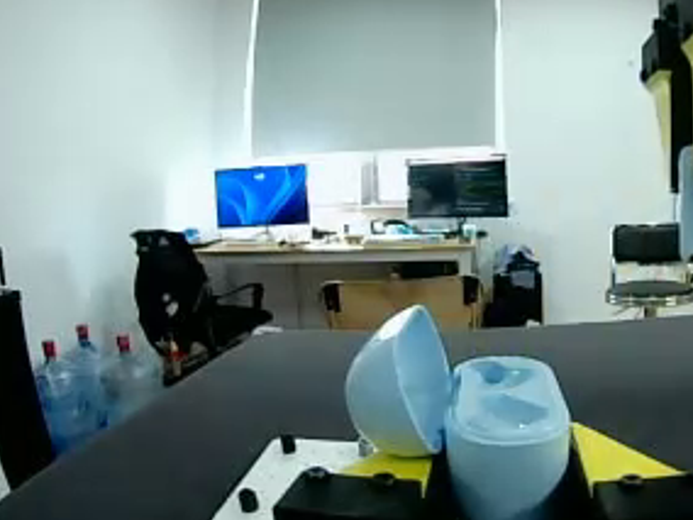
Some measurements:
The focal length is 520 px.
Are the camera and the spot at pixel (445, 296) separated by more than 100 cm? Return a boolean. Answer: true
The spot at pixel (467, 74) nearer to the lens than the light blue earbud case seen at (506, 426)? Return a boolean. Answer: false
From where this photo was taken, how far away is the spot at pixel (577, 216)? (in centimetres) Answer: 244.7 cm
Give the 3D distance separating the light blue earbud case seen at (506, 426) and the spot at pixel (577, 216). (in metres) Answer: 2.631 m
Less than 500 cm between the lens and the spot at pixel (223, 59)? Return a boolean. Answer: true
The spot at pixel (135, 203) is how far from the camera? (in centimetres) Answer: 257.6 cm
